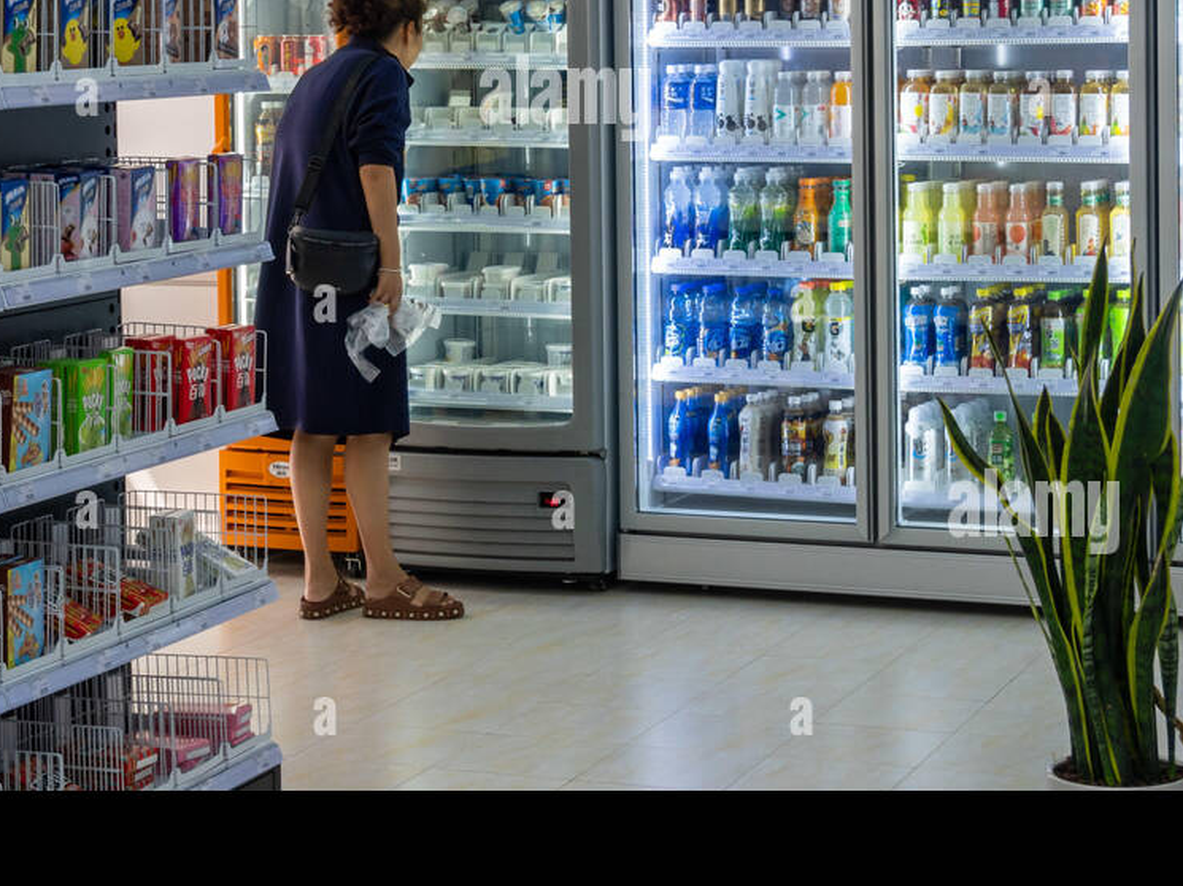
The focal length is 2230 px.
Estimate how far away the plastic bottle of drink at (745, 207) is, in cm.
687.1
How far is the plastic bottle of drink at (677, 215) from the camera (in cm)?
692.2
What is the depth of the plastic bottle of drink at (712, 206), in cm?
690.2
